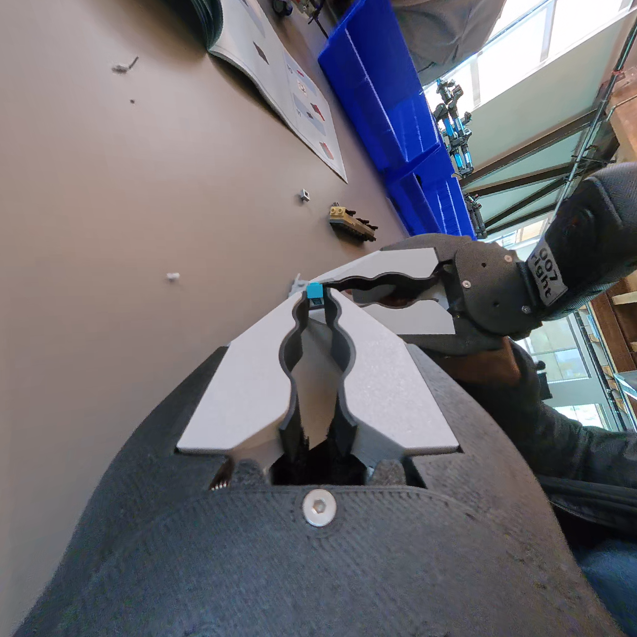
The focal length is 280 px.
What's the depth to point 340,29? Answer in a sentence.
Seen from the camera, point 340,29 lies at a depth of 0.356 meters.

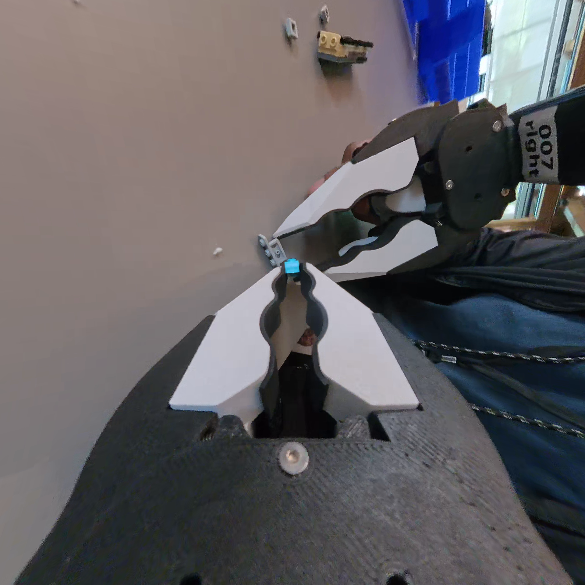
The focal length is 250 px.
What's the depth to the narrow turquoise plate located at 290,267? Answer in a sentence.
Seen from the camera, the narrow turquoise plate located at 290,267 lies at a depth of 0.137 meters.

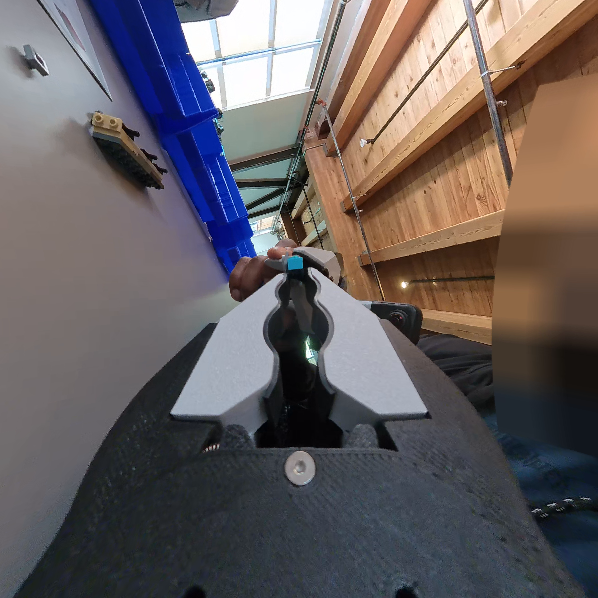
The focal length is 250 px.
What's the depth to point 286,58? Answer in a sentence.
Seen from the camera, point 286,58 lies at a depth of 3.451 meters.

